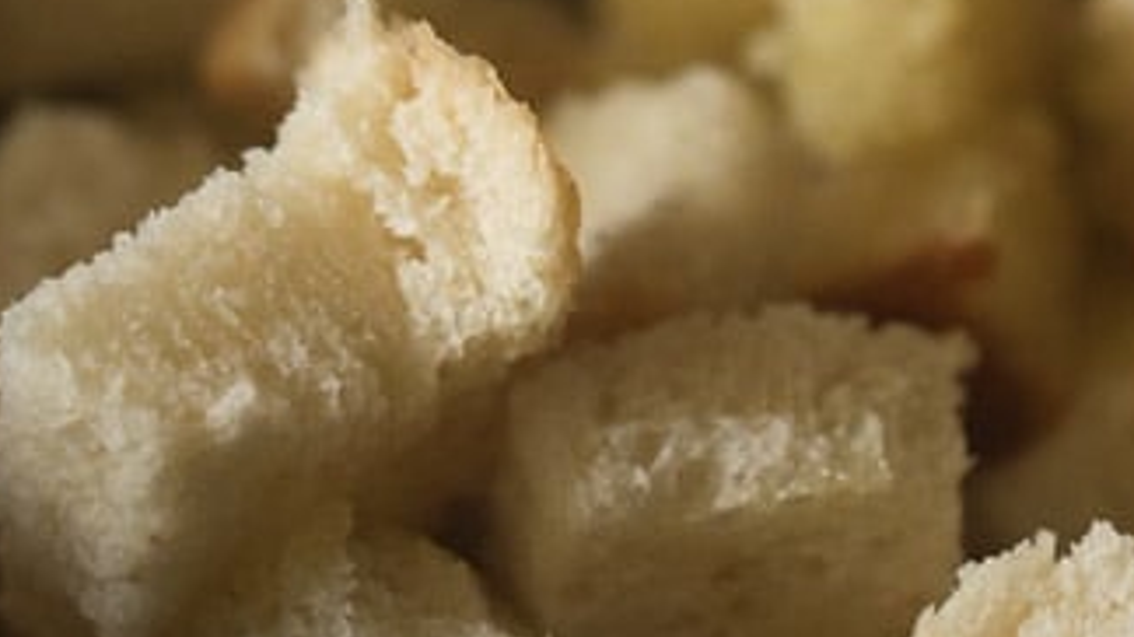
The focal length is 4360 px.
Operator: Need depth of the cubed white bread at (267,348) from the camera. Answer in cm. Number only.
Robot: 15.5
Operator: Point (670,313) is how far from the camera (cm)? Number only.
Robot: 16.8
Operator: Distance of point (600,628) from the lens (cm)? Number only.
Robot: 16.4
